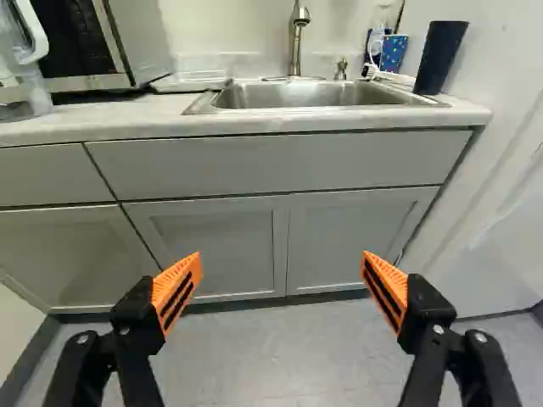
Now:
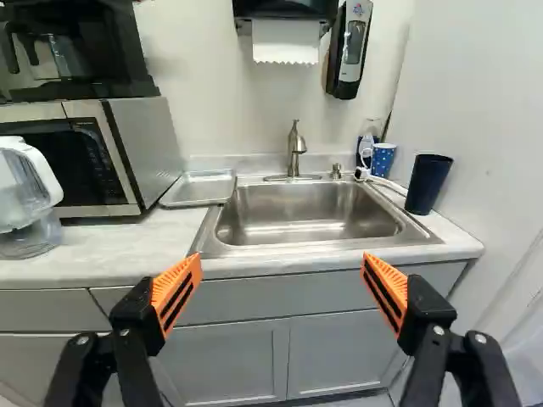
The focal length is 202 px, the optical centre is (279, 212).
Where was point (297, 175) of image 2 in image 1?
[298, 73]
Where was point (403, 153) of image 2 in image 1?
[416, 44]
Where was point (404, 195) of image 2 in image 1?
[412, 83]
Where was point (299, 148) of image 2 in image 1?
[302, 16]
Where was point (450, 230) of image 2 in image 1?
[458, 101]
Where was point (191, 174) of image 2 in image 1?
[183, 74]
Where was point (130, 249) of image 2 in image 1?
[122, 112]
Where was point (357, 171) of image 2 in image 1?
[364, 69]
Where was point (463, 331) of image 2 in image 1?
[460, 209]
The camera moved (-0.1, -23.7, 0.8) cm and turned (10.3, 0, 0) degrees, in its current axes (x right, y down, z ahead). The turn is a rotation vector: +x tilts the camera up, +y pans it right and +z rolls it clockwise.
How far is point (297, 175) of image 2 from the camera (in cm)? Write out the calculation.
In image 1: (298, 73)
Lens distortion: small
With the camera's turn undone = (298, 73) rotated by (-10.3, 0, 0) degrees = (296, 121)
Disparity in y = 121 - 175 = -54 px
Pixels from centre = 121 - 212 = -91 px
Depth = (focal length · move down - pixels from centre · move ahead) / disparity = (202 · (-23.7) - (-91) · 0.8) / (-54) = (-4787.4 - (-72.8)) / (-54) = -4714.6 / (-54) = 87.3 cm
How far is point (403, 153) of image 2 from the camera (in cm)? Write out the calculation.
In image 1: (416, 44)
Lens distortion: too large to triangulate
Depth ≈ 77.6 cm
